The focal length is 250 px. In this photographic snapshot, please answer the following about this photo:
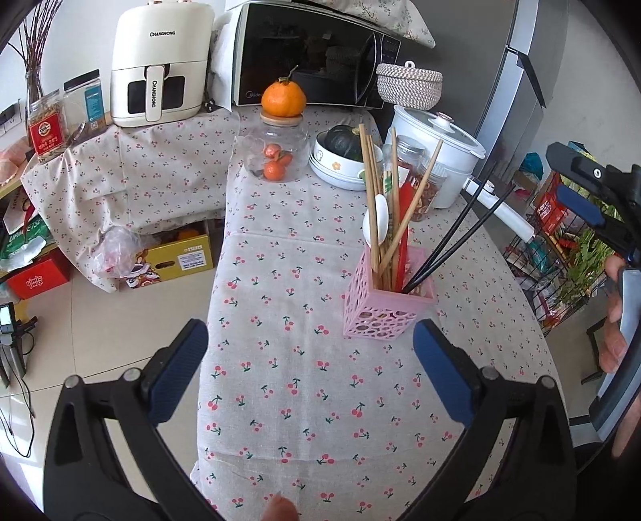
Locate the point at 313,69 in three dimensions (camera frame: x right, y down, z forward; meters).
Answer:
(0.008, -0.427, 0.460)

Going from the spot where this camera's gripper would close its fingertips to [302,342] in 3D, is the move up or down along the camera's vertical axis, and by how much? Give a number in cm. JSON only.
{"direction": "down", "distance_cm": 6.8}

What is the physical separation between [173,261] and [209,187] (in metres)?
0.214

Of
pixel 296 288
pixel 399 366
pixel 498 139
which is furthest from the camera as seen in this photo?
pixel 498 139

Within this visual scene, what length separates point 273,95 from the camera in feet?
1.198

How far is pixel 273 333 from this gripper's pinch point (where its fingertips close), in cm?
15.6

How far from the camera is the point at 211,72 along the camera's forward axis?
435 mm

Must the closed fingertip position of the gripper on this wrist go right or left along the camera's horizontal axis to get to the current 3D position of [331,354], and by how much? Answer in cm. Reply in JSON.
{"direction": "right", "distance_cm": 2.5}

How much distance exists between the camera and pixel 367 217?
22.6 centimetres

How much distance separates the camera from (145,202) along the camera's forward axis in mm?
468

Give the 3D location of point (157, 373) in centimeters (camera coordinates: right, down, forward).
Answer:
(-5.1, 4.1, 6.4)

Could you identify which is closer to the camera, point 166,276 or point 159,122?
point 159,122

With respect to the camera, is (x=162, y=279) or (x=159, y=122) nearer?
(x=159, y=122)

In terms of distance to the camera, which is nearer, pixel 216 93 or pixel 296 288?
pixel 296 288

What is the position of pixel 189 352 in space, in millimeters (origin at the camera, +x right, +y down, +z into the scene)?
(-48, 40, 85)

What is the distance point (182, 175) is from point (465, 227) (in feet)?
2.224

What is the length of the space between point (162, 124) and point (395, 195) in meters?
0.493

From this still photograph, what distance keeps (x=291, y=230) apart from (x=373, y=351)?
21.8 centimetres

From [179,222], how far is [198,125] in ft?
0.800

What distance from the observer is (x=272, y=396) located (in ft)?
0.719

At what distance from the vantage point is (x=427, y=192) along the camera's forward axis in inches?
16.42

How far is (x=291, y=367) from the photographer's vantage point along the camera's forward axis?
246 millimetres

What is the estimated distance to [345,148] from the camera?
447 mm

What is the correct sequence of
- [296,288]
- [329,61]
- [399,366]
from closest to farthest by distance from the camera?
[399,366], [296,288], [329,61]

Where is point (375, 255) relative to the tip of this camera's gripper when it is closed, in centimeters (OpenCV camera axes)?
(6.5, -3.2, 10.5)

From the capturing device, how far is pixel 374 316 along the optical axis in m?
0.245

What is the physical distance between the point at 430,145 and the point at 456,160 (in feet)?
0.204
